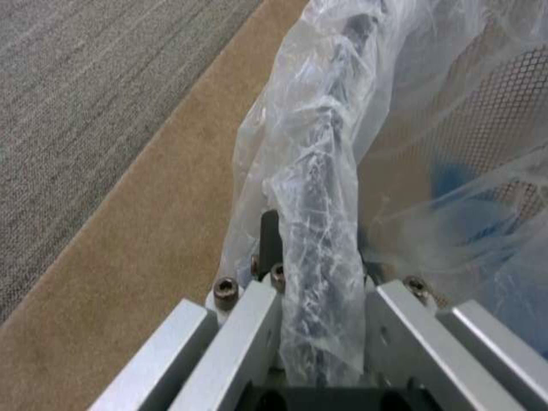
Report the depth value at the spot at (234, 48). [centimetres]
About 68 centimetres

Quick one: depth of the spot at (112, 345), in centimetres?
About 39 centimetres

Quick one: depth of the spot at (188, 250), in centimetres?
About 47 centimetres

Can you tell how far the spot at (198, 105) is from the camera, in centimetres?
About 58 centimetres

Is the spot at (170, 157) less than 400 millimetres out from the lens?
Nope

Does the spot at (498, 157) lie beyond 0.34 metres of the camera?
Nope

